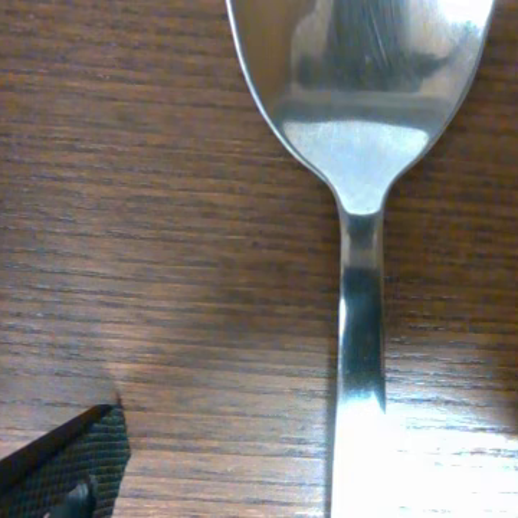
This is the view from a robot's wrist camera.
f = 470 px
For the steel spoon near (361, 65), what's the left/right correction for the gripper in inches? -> right: 0.2
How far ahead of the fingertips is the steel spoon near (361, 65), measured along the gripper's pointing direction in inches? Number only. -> 0.4
